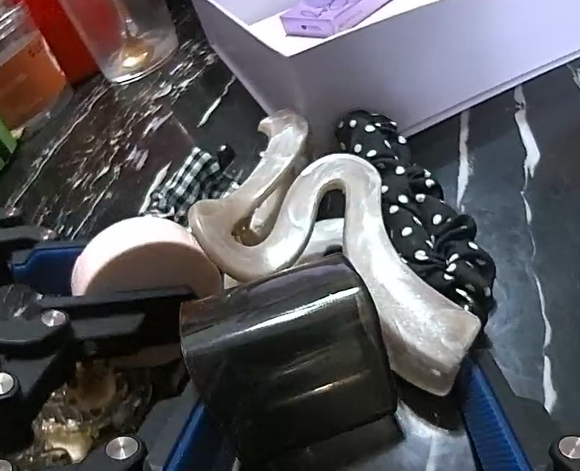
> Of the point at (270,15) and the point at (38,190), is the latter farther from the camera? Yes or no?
No.
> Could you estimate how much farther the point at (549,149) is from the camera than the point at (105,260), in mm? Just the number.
40
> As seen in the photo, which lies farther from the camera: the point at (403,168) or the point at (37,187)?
point at (37,187)
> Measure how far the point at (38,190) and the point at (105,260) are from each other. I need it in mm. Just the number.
203
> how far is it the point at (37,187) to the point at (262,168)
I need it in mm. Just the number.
219
